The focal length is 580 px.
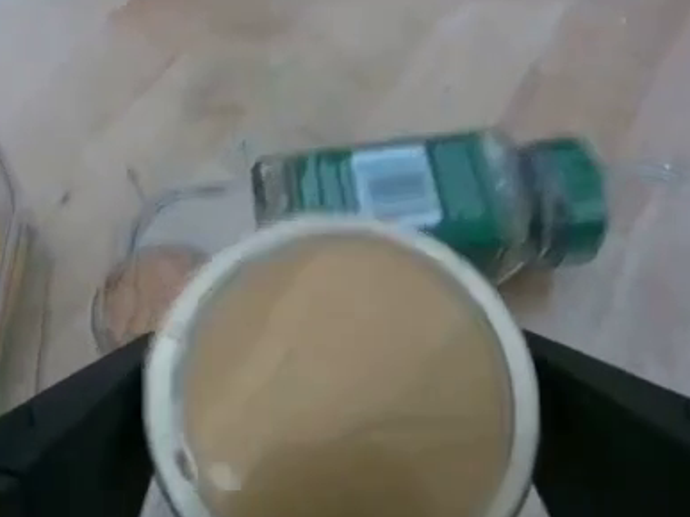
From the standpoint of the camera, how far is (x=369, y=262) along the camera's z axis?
0.09 m

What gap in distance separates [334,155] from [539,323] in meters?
0.09

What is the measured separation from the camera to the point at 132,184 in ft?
0.74

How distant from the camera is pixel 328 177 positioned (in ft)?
0.57

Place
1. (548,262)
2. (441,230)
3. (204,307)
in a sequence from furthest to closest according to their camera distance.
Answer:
(548,262), (441,230), (204,307)

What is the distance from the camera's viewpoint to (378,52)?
26.3 centimetres

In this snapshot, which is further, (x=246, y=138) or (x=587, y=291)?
(x=246, y=138)

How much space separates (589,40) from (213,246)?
0.630 feet

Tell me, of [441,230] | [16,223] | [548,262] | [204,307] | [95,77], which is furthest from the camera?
[95,77]

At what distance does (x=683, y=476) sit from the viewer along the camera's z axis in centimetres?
6.8

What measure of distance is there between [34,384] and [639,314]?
0.21 metres

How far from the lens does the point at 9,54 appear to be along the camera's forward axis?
255 mm

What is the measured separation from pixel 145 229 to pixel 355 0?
0.15m

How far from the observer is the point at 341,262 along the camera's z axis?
0.09 metres

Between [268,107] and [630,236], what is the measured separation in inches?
5.94

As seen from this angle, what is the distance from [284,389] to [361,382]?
1.1cm

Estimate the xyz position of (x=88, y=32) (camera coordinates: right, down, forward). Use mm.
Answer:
(-124, -109, 263)

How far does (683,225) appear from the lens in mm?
230

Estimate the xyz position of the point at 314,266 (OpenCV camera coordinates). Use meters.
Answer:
(-0.005, 0.001, 0.089)

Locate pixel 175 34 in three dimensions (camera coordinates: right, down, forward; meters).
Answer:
(-0.081, -0.106, 0.264)

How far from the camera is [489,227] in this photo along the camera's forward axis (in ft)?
0.57

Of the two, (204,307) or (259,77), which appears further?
(259,77)

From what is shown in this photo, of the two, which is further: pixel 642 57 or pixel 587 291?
pixel 642 57
